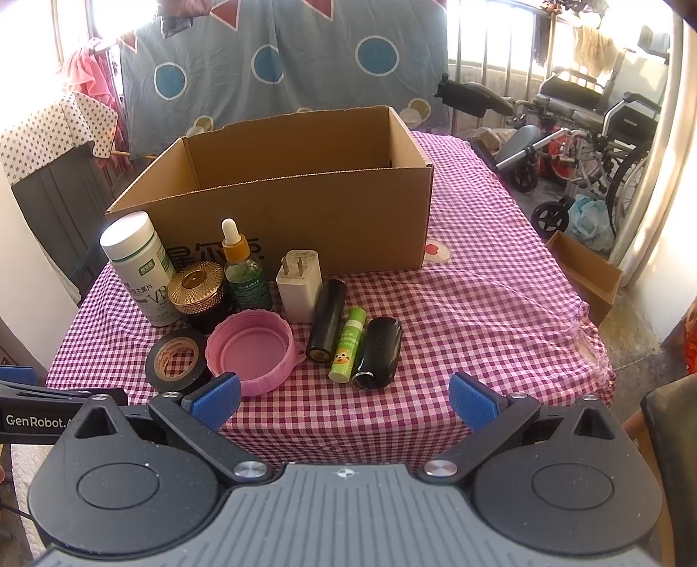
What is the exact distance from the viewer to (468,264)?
1.015ft

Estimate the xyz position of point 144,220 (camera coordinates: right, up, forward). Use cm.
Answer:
(-16.5, 6.3, 22.5)

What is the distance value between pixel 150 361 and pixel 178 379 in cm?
3.8

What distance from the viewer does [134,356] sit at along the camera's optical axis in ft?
0.829

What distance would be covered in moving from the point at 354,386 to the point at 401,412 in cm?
3.9

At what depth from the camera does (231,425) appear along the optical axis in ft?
0.687

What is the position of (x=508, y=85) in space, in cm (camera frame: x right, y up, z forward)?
(84.5, 110.4, 127.1)

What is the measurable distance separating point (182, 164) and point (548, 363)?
481 mm

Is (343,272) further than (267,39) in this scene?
No

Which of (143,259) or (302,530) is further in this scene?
(143,259)

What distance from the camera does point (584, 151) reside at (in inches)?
31.94

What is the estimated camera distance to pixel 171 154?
34.9 centimetres

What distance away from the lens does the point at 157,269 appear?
0.796 ft

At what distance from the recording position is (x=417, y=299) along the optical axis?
276mm

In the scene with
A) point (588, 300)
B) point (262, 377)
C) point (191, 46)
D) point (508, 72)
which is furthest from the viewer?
point (508, 72)

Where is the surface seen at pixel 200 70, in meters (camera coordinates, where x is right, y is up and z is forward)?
(-0.705, 1.102, 1.178)

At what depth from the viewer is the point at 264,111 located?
1.372 meters

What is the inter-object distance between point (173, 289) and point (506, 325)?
28.8cm

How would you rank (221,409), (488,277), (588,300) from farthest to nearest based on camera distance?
1. (588,300)
2. (488,277)
3. (221,409)

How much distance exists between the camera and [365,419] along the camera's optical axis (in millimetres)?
209

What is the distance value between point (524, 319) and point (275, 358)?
0.696 ft

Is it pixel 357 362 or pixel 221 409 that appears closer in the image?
pixel 221 409

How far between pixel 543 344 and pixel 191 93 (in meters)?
1.742
